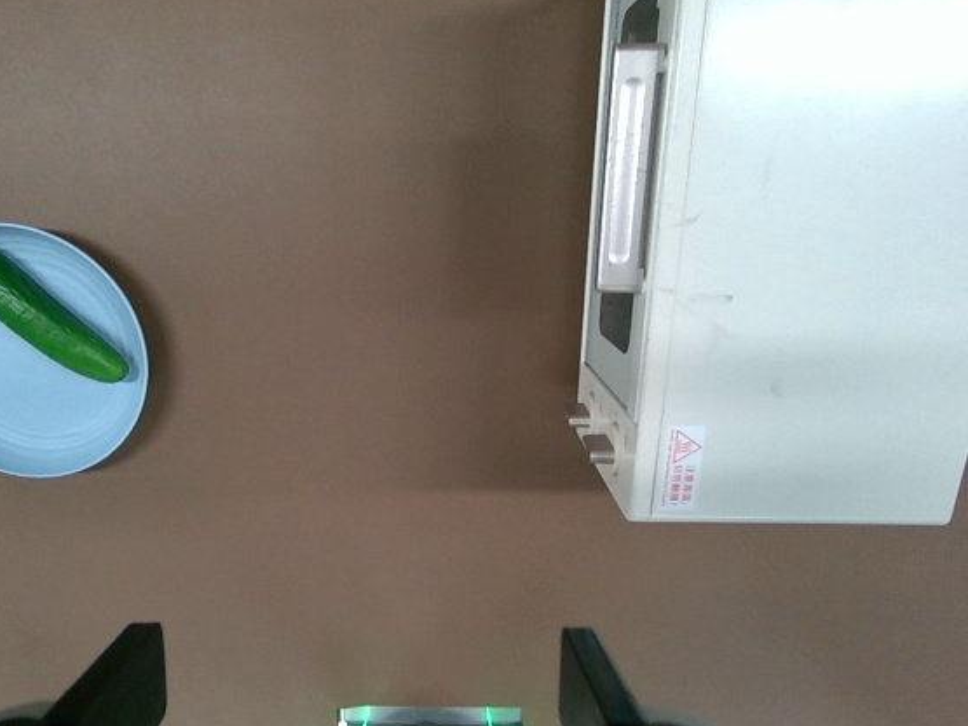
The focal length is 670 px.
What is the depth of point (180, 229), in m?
0.57
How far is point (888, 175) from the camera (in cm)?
35.6
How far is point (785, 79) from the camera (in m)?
0.34
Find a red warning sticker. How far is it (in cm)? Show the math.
Position in the image: (682, 438)
Endpoints: (678, 510), (687, 426)
Span in the image = sqrt((687 - 678)**2 + (510 - 426)**2) = 84 px
Physical span ~ 5.4 cm
Distance = focal length * physical span / span in the image = 670 * 5.4 / 84 = 43.1 cm
